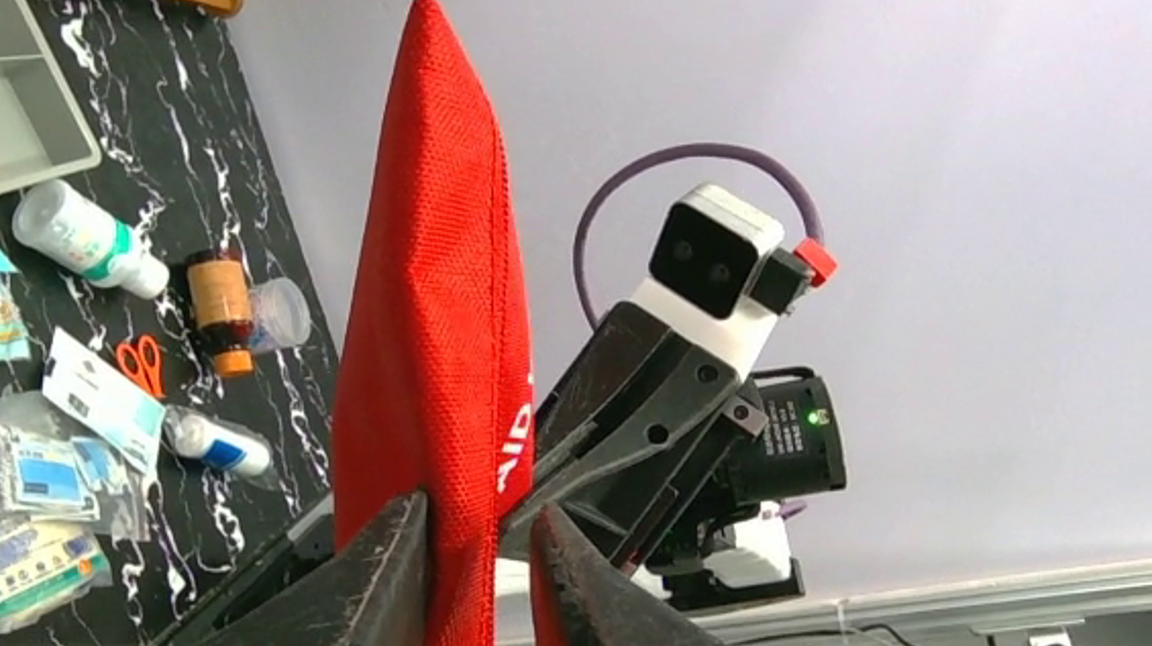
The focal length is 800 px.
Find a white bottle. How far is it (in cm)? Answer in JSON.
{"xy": [62, 225], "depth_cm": 48.8}
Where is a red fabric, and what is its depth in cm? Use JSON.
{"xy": [433, 388], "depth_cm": 14.1}
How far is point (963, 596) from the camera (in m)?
0.815
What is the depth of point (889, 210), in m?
0.738
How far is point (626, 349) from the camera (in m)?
0.311
